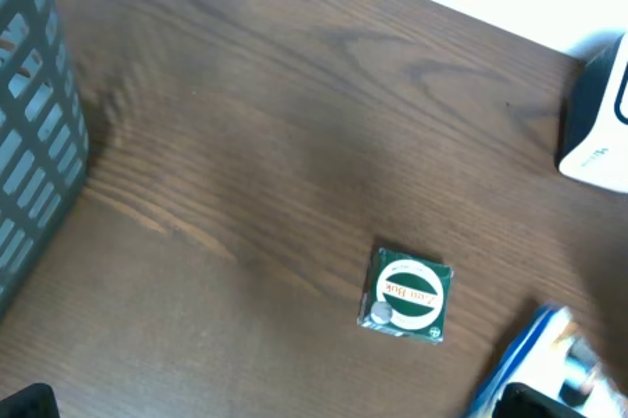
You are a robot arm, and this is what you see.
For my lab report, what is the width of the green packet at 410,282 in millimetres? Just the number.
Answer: 65
